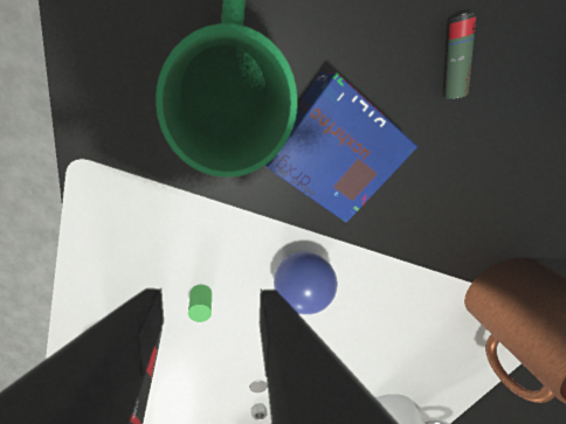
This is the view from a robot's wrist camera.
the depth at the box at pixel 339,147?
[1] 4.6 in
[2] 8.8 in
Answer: 2
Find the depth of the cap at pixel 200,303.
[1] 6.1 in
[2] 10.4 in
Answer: 2
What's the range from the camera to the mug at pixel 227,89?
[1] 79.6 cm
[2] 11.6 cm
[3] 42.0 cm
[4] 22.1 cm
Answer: 4
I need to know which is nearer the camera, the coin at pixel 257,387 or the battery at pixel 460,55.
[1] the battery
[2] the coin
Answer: 1
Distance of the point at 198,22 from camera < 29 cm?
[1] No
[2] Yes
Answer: 2
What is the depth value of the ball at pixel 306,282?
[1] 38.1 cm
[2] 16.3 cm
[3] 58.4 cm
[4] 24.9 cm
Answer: 4
